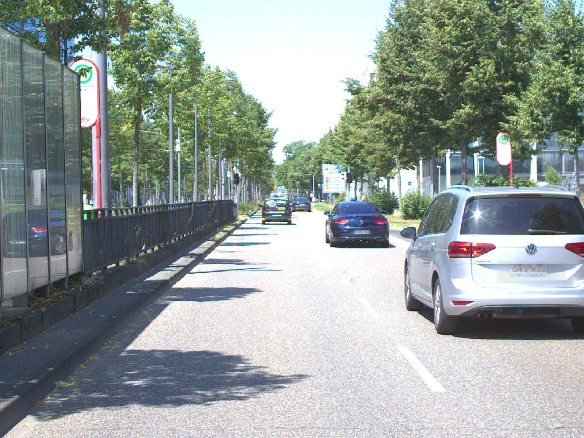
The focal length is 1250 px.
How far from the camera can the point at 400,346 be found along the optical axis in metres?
13.0

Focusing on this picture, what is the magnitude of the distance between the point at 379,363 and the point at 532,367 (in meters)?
1.41

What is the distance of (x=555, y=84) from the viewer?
122ft

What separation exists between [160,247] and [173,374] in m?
14.1

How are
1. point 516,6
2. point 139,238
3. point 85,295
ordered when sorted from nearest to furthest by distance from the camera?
point 85,295
point 139,238
point 516,6

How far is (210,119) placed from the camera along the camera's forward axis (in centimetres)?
4657

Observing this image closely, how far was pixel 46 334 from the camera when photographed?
12.3 m

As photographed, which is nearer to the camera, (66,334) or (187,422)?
(187,422)

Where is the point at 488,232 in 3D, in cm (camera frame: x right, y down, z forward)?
(196, 14, 1249)

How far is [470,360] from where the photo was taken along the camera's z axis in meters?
12.1

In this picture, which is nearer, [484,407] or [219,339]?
[484,407]

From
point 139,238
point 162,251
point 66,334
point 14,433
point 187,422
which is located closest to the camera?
point 14,433

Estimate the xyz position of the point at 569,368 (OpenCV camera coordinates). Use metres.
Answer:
(2.52, 1.35, 11.40)

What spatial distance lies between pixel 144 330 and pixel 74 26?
4.88 m

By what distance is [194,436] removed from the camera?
819 cm

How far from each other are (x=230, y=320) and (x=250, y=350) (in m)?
3.13

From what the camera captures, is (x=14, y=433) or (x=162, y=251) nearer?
(x=14, y=433)

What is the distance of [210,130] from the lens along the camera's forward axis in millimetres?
47152

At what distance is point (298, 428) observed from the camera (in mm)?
8529

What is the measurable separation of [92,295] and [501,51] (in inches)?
1349

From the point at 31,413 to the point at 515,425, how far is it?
11.0 feet

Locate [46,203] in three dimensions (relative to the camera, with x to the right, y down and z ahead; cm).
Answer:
(-262, -17, 1329)

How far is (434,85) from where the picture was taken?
55.9m
